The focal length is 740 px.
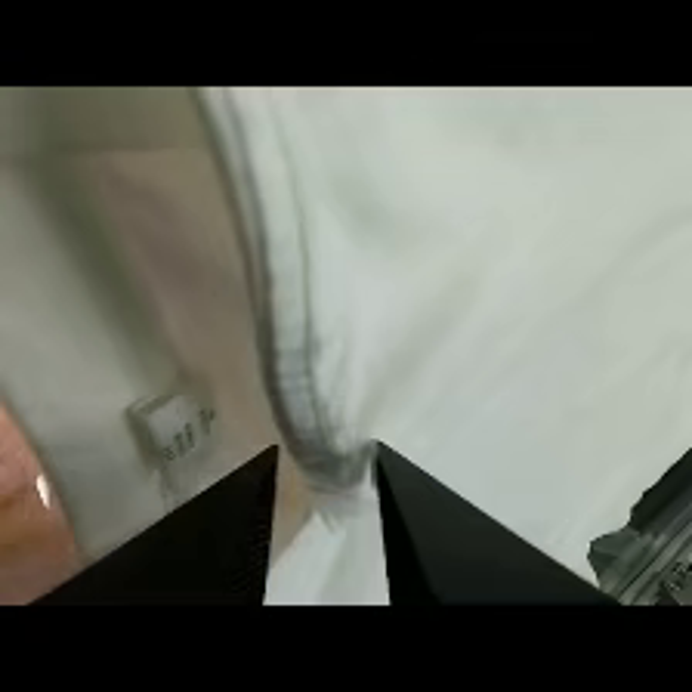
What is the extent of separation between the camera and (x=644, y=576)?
62.6cm

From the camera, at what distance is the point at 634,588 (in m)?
0.619

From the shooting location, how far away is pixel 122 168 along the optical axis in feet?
0.435

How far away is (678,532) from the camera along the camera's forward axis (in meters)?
0.658

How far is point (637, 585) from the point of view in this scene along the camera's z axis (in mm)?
621

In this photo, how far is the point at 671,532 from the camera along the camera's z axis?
0.651m
